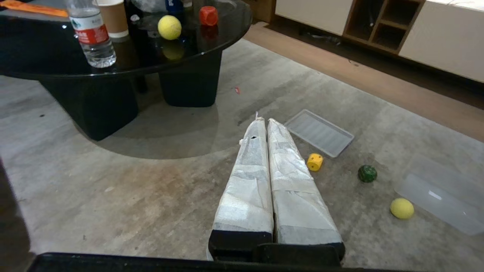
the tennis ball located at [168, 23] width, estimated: 6.5 centimeters
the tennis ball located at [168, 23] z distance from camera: 68.0 centimeters
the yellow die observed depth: 91.3 centimeters
